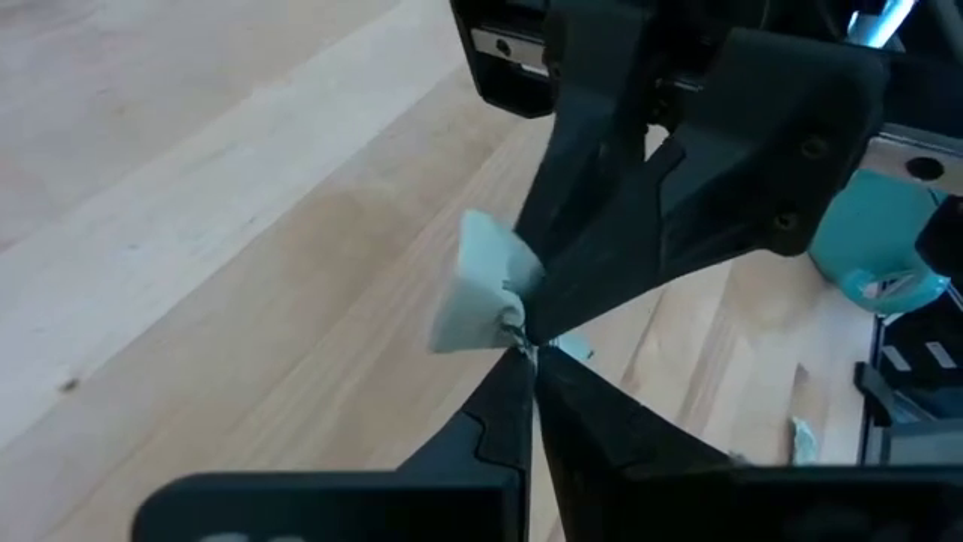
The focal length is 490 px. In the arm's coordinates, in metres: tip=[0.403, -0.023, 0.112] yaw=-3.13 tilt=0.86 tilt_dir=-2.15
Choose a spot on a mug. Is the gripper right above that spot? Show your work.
Mug: at (864, 255)
Going straight down, the gripper lands at: (361, 398)
Gap right in the image ~ 0.390 m
Gap up in the image ~ 0.126 m
Image right, in the arm's axes = (cos(yaw), sin(yaw)) = (cos(-3.13), sin(-3.13)) = (-1.000, -0.012)
Image up, in the arm's axes = (-sin(yaw), cos(yaw)) = (0.012, -1.000)
Move = gap right * image right + gap up * image up = 0.390 * (-1.000, -0.012) + 0.126 * (0.012, -1.000) = (-0.388, -0.131) m
Target = tip + move = (0.403, -0.023) + (-0.388, -0.131) = (0.015, -0.154) m
Distance to move = sqrt((-0.388)**2 + (-0.131)**2) = 0.410 m
Lined up (within 0.02 m)? 0.410 >= 0.02, so no
